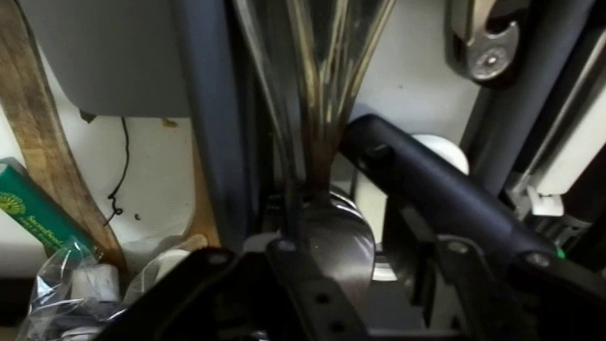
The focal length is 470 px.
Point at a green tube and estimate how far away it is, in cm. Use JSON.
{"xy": [4, 182], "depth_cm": 23.1}
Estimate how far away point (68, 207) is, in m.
0.259
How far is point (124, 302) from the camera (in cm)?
25.3
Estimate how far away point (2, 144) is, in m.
0.233
